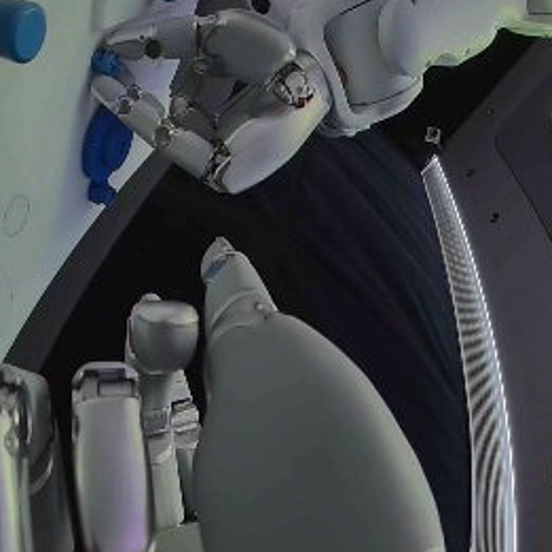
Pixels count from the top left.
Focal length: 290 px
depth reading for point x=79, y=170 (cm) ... 19
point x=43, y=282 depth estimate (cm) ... 19
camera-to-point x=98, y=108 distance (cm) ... 18
